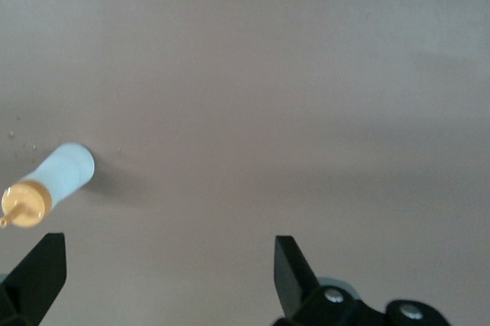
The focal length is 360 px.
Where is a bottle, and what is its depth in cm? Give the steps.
Location: (67, 169)
Edge pixels: (31, 172), (56, 203)
Size in the image = √((56 − 31)² + (203 − 172)²) = 40 px
Actual size ≈ 5.1 cm
Distance = focal length × actual size / size in the image = 360 × 5.1 / 40 = 45.9 cm
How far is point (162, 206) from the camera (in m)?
0.58
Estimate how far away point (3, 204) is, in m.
0.42
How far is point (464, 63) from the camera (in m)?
0.52
